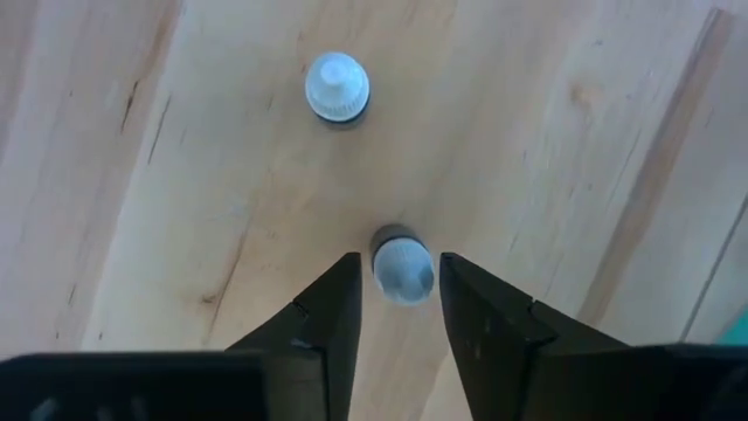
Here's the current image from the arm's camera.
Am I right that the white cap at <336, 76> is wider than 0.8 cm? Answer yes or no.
yes
